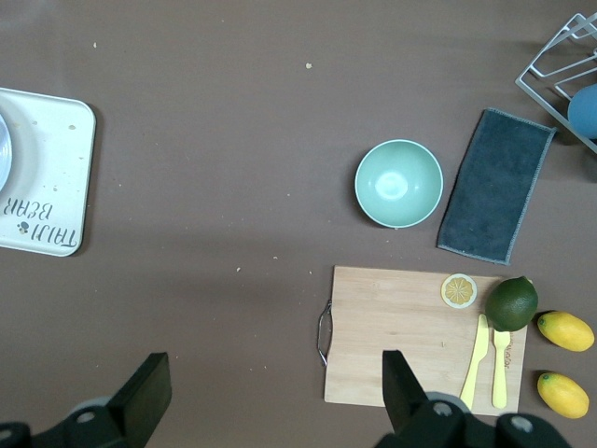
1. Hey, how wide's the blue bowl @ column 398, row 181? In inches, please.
About 5.2 inches
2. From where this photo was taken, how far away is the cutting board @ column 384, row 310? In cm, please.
About 59.8 centimetres
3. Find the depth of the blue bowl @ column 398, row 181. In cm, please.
About 58.1 centimetres
